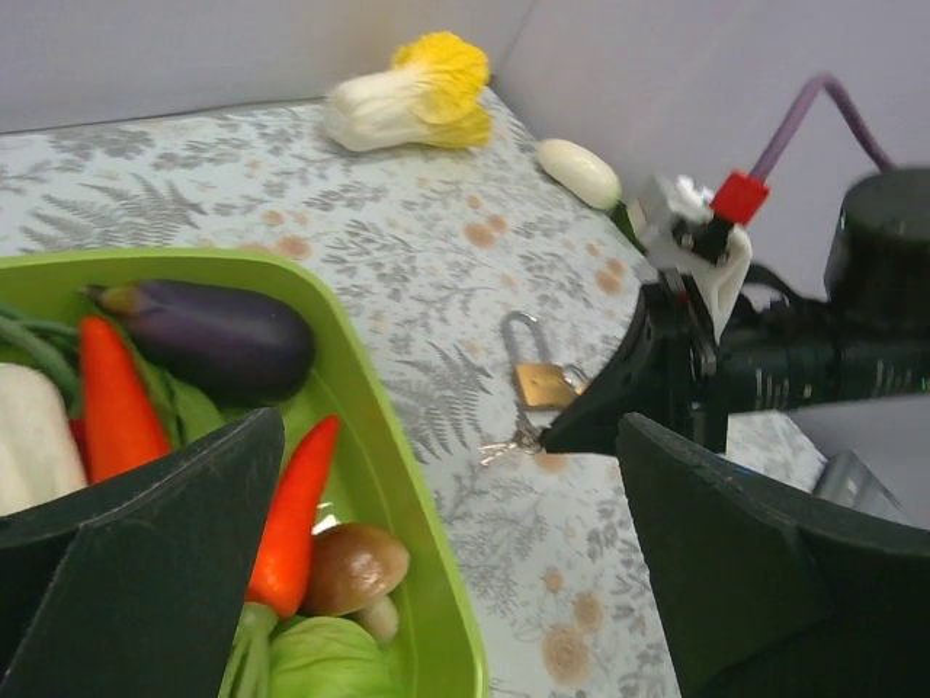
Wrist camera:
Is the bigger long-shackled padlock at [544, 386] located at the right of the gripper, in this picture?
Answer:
Yes
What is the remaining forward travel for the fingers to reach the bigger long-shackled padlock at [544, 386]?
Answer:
The bigger long-shackled padlock at [544, 386] is 25.0 centimeters ahead.
